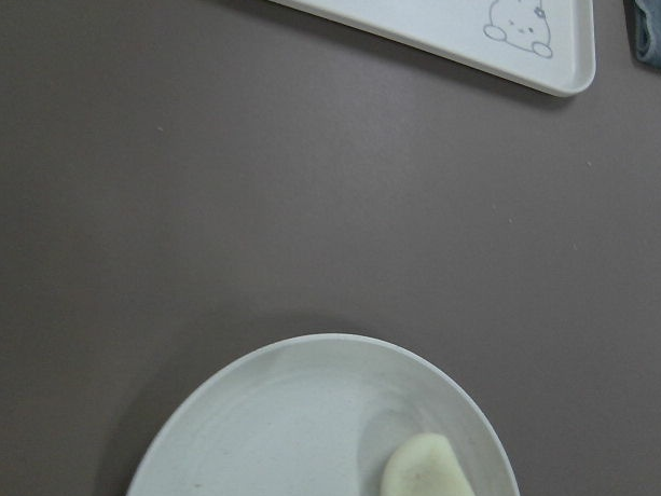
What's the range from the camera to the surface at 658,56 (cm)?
41.9 centimetres
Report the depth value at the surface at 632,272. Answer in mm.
364 millimetres
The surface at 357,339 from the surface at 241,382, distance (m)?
0.064 metres
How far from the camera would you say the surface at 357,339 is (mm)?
267 millimetres
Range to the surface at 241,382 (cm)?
25.4 centimetres
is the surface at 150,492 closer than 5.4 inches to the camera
no
